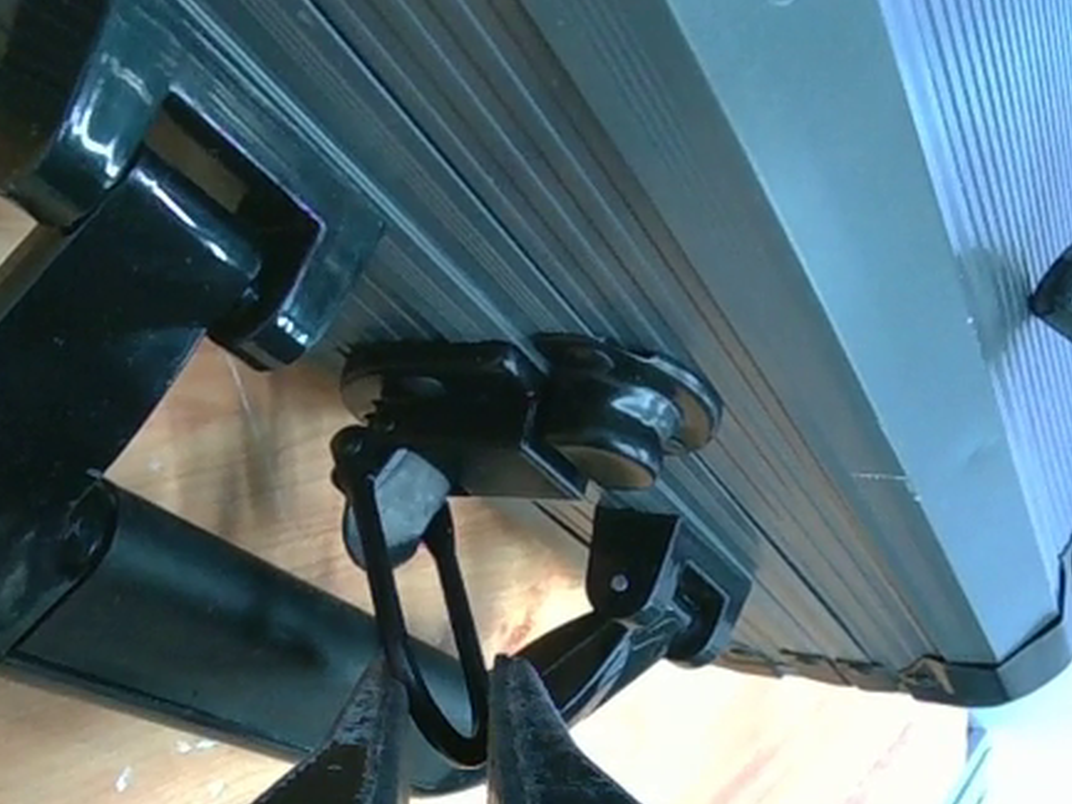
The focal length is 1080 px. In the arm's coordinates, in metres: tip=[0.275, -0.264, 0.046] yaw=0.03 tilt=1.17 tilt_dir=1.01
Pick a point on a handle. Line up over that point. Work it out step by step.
Handle: pixel (11, 549)
Spot straight below the gripper: (256, 660)
Error right in the picture ≈ -0.056 m
Error up in the picture ≈ 0.019 m
Picture right, in the arm's axes = (cos(yaw), sin(yaw)) = (cos(0.03), sin(0.03)) = (1.000, 0.030)
Picture up, in the arm's axes = (-sin(yaw), cos(yaw)) = (-0.030, 1.000)
Move = error right × picture right + error up × picture up = -0.056 × (1.000, 0.030) + 0.019 × (-0.030, 1.000) = (-0.057, 0.017) m
New position = tip + move = (0.275, -0.264) + (-0.057, 0.017) = (0.218, -0.247) m
Distance to move = √((-0.057)² + 0.017²) = 0.059 m
Lined up before the move (within 0.02 m)? 0.059 ≥ 0.02, so no
